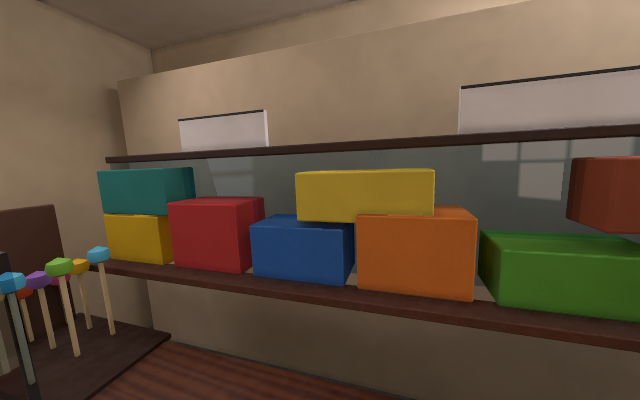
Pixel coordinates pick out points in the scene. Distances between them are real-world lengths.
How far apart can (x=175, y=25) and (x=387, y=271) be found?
277.2 cm

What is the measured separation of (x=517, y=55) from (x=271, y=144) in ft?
5.037

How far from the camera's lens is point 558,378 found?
1488 millimetres

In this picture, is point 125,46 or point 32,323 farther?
point 125,46

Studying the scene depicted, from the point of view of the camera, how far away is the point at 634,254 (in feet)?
2.359

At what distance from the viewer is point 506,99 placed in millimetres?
895

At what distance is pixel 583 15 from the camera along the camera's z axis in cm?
121.3

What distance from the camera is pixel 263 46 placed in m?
2.306

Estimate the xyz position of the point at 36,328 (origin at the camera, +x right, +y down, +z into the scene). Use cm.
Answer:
(-147.0, 66.6, 128.9)

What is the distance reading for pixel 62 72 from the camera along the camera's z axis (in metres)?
2.008

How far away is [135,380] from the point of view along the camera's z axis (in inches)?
40.75

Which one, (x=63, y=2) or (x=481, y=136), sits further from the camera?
(x=63, y=2)

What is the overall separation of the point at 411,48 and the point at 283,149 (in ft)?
3.360

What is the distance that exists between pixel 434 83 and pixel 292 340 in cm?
212.6

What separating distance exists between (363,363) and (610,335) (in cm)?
154.6

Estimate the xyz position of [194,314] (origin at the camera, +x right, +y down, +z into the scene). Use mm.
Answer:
(-1184, 1081, 2346)

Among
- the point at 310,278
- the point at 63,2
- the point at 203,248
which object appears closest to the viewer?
the point at 310,278

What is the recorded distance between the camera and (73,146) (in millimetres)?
2080

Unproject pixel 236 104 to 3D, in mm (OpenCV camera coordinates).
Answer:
(-628, -718, 1869)

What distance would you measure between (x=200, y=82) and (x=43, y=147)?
4.250ft

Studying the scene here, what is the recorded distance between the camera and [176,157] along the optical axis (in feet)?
4.301

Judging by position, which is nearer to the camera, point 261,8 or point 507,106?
point 507,106

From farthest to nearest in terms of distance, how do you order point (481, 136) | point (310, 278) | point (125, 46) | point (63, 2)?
1. point (125, 46)
2. point (63, 2)
3. point (310, 278)
4. point (481, 136)
